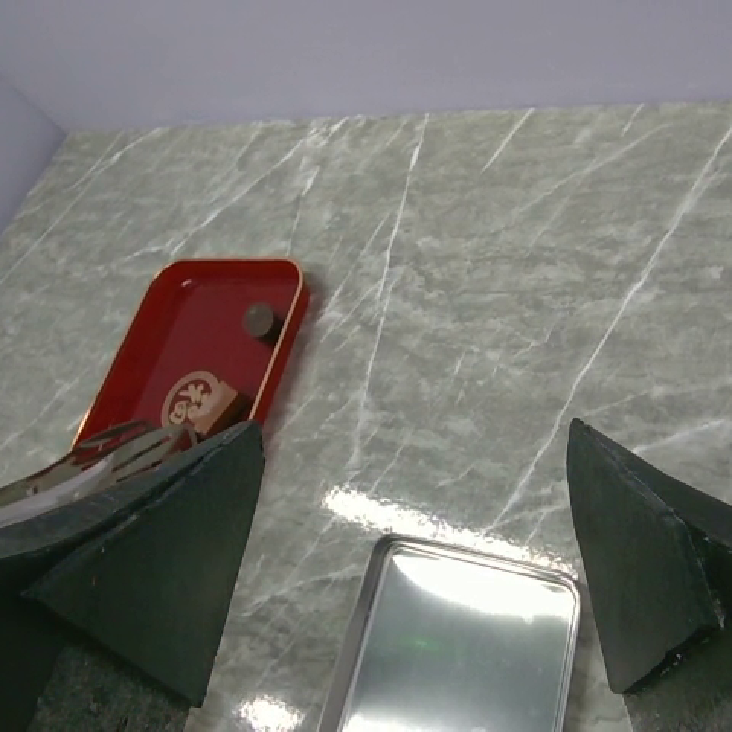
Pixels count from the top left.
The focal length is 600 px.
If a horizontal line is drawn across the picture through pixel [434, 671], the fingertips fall above it.
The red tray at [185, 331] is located 40.4 centimeters from the end effector's fingertips.
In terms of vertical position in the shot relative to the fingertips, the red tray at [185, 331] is further up.
